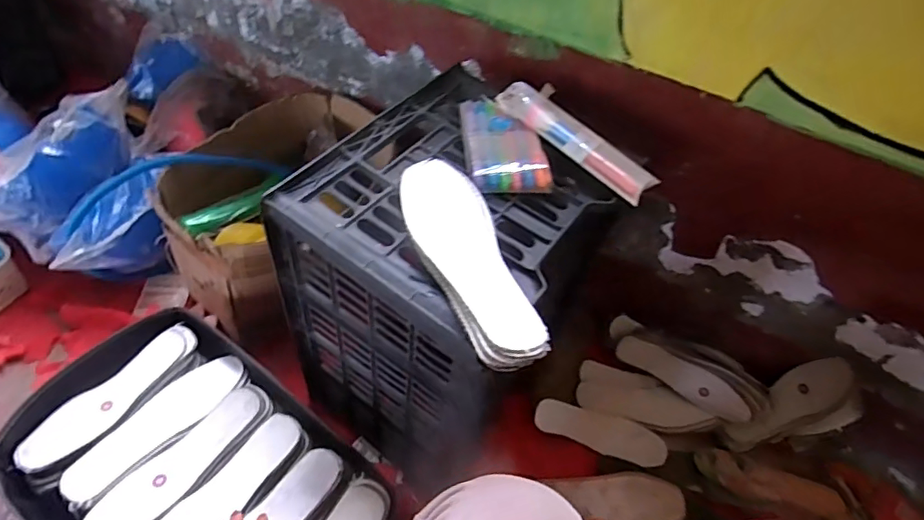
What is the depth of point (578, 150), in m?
0.579
